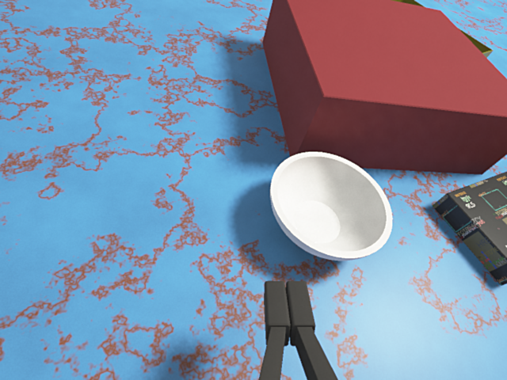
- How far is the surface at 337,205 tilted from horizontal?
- 40 degrees
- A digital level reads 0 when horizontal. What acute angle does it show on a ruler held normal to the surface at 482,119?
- 0 degrees
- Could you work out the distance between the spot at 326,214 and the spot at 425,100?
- 12.7 cm
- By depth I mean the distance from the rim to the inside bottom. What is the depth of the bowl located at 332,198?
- 3.3 cm
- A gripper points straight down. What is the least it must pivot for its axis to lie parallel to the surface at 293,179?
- 36 degrees
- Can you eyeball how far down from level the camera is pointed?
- 51 degrees
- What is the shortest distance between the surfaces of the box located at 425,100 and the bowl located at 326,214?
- 1.5 cm
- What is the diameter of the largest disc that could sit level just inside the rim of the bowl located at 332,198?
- 8.7 cm
